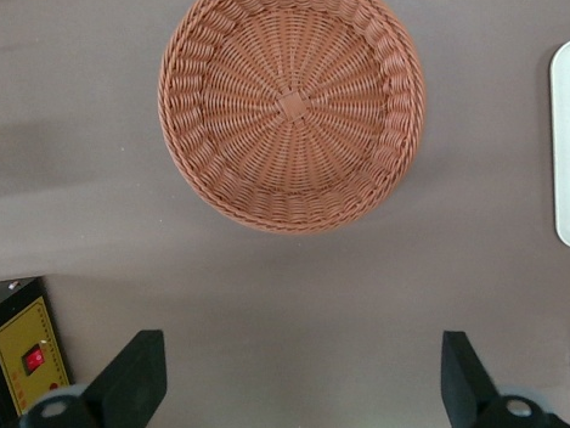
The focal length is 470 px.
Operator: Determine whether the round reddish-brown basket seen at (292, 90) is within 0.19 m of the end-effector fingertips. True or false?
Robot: False.
